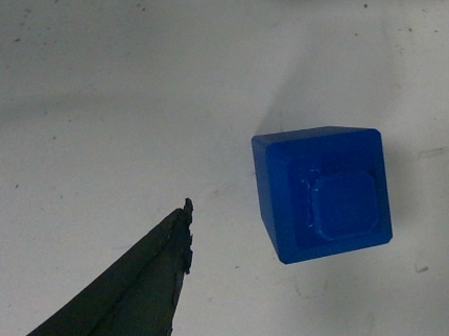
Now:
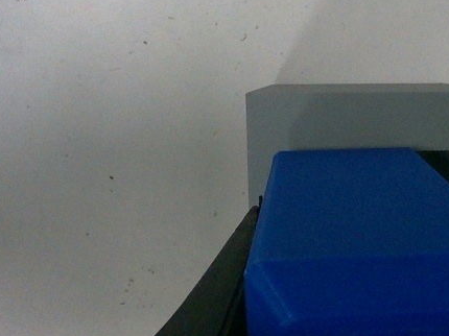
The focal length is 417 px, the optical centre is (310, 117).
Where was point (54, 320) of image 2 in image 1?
out of view
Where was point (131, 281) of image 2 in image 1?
[32, 2]
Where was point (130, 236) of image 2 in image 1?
out of view
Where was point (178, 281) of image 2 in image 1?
[92, 2]
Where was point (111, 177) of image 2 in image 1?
out of view
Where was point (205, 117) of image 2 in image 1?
out of view
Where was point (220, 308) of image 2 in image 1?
on the gripper
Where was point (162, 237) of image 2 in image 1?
out of view
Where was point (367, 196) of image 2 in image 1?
on the gripper
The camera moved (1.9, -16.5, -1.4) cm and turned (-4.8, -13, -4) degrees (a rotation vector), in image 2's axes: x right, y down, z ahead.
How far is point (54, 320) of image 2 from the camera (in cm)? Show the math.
In image 1: out of view, so can't triangulate
Depth by eye ≈ 22.2 cm
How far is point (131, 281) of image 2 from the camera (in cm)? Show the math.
In image 1: (32, 2)
Lens distortion: small
Without the rotation = (32, 2) rotated by (4.8, 13, 4) degrees = (156, -36)
Shift in y = -36 - 281 = -317 px
Pixels from centre = -36 - 117 = -153 px
Depth = (focal length · move down - pixels from centre · move ahead) / shift = (417 · (-16.5) - (-153) · (-1.4)) / (-317) = (-6880.5 - 214.2) / (-317) = -7094.7 / (-317) = 22.4 cm
